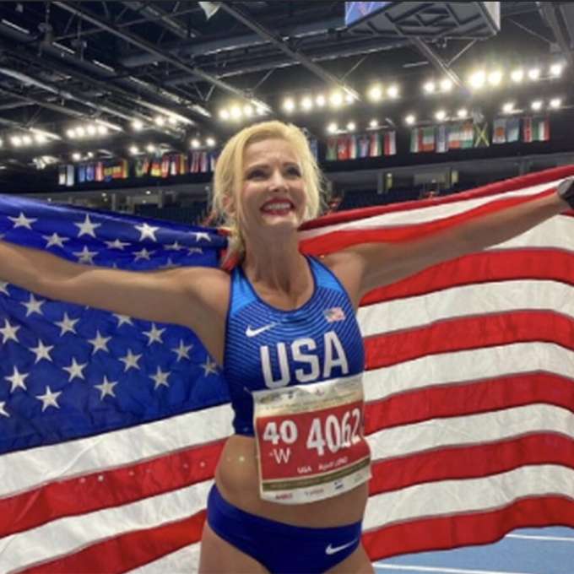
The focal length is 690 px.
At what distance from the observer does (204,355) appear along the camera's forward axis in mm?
2416

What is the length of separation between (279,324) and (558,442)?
1497mm

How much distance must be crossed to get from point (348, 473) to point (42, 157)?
2273 cm

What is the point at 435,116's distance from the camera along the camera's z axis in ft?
55.6

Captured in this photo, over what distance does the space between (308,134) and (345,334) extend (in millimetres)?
17685

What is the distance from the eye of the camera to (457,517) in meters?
2.74

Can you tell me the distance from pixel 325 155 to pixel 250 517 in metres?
18.6

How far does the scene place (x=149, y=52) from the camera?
1262 cm

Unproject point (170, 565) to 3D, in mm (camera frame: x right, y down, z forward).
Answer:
(-408, 982, 2416)

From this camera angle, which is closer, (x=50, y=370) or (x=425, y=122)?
(x=50, y=370)

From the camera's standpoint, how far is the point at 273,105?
16422 millimetres

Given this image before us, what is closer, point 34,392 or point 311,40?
point 34,392

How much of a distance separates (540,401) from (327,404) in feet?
4.22

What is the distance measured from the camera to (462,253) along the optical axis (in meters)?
2.20

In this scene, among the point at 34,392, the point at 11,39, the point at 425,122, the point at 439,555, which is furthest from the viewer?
the point at 425,122

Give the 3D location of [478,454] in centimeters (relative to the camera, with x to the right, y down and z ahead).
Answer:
(77, 67, 275)

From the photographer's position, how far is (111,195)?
953 inches

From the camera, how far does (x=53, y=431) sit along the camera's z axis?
7.40ft

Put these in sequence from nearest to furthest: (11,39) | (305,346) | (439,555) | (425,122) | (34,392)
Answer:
(305,346) < (34,392) < (439,555) < (11,39) < (425,122)

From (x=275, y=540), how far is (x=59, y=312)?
1.04m

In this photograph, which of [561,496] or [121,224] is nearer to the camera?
[121,224]

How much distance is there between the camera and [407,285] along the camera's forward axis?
2.76 m

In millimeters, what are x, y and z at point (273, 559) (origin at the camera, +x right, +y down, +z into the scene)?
(-34, 705, 1777)
